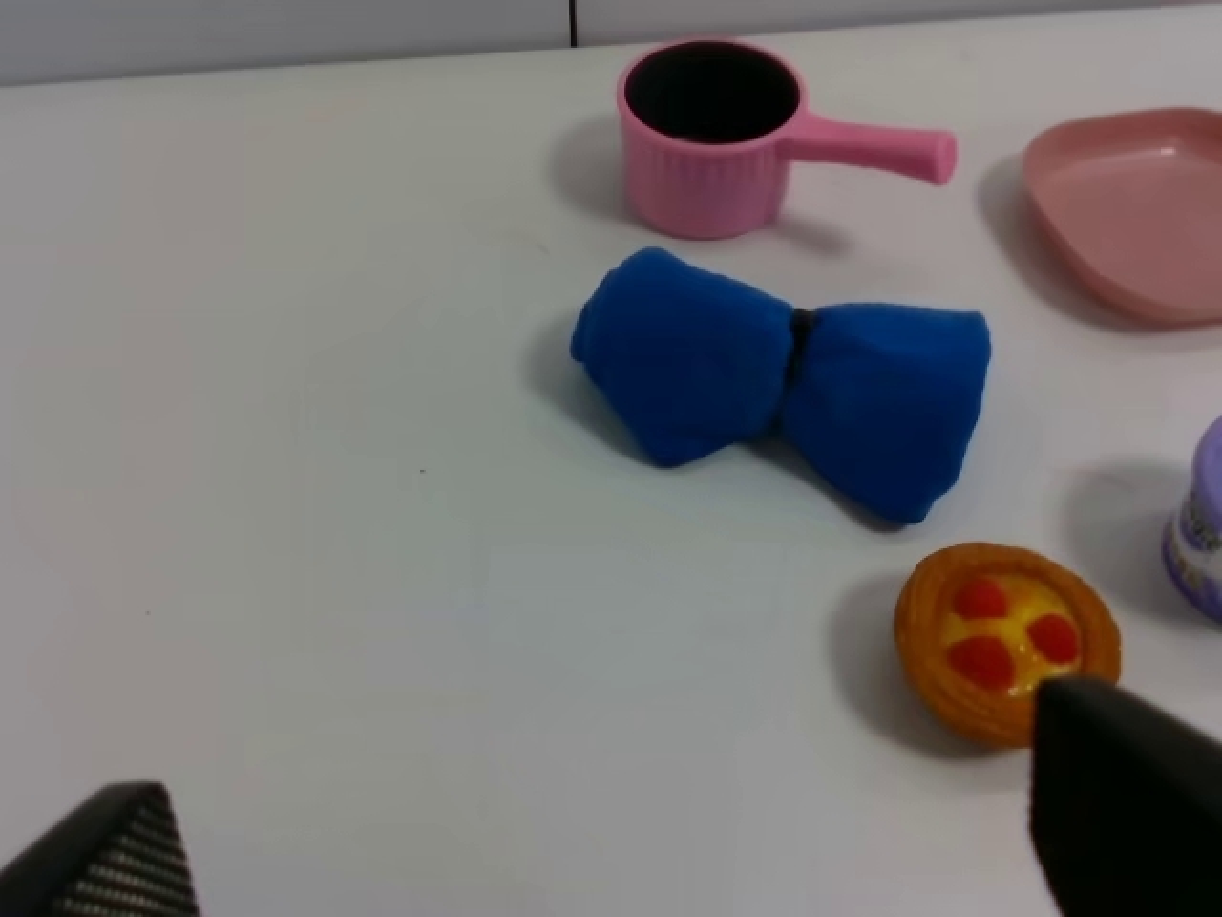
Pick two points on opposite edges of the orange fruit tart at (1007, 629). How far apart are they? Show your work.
Actual span ≈ 7.1 cm
Edge pixels: (917, 694), (1080, 577)
Apparent span = √((1080 - 917)² + (694 - 577)²) = 201 px
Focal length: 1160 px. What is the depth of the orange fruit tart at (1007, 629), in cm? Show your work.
Distance = focal length × actual span / apparent span = 1160 × 7.1 / 201 = 41.0 cm
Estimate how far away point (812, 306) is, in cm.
55.2
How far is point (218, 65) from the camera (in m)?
0.705
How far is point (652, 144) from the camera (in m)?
0.545
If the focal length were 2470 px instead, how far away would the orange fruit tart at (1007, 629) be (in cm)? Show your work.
Distance = focal length × actual span / apparent span = 2470 × 7.1 / 201 = 87.2 cm
